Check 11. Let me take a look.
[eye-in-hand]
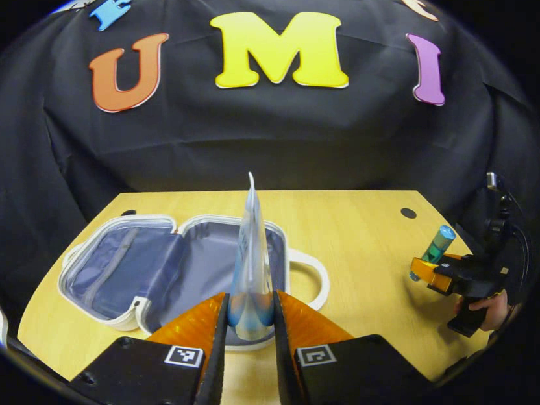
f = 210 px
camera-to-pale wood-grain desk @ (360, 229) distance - 468 millimeters
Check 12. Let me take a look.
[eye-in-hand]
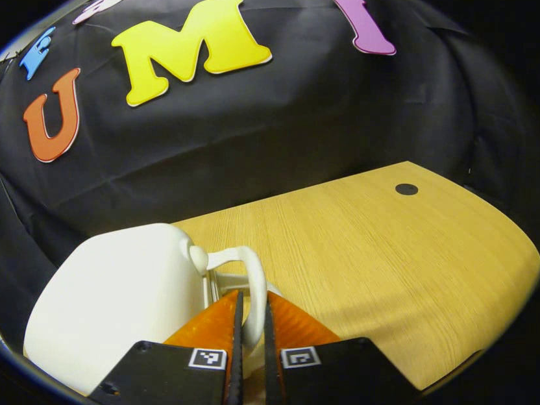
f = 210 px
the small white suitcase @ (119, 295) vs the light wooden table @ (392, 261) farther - the light wooden table
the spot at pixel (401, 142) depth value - 463 millimeters
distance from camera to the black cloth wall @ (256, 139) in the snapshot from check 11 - 528 millimeters
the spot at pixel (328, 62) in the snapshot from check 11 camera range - 389 millimeters
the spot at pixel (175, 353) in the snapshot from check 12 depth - 59 millimeters
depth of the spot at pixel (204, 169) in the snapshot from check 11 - 586 millimeters
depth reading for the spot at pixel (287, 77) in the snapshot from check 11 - 423 millimeters
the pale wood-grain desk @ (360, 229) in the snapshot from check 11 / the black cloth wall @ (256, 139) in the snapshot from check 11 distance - 376 millimeters
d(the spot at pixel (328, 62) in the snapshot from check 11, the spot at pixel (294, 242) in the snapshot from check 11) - 510 millimeters
